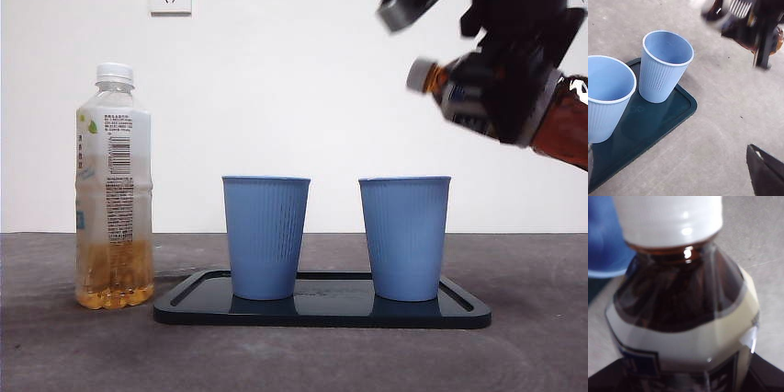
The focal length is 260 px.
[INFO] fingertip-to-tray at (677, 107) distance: 354 mm
